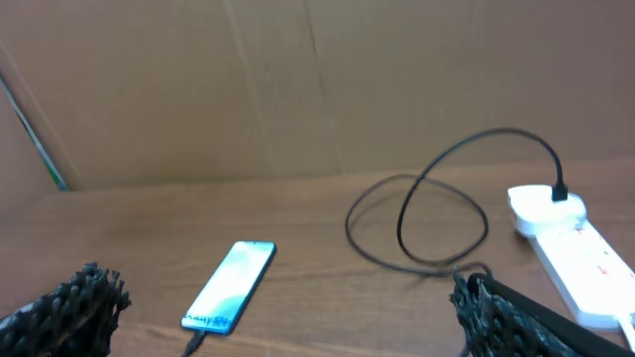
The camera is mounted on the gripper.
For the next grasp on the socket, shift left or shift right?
Should be right.
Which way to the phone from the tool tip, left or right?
Left, that's it.
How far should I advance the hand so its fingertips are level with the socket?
Approximately 227 millimeters.
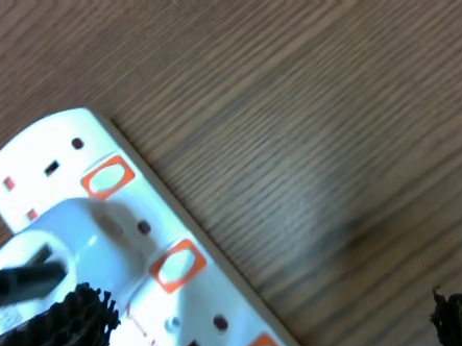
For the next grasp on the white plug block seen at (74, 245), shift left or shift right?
Should be left.
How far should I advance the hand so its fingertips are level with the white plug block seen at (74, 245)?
Approximately 31 millimeters.
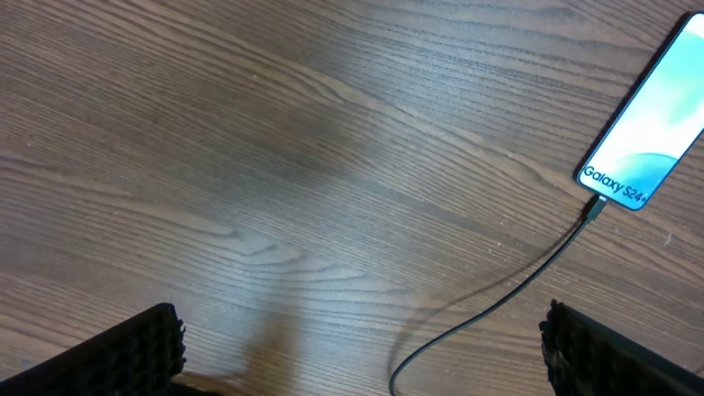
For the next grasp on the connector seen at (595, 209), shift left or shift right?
Should be right.
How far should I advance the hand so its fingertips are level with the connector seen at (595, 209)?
Approximately 227 millimeters.
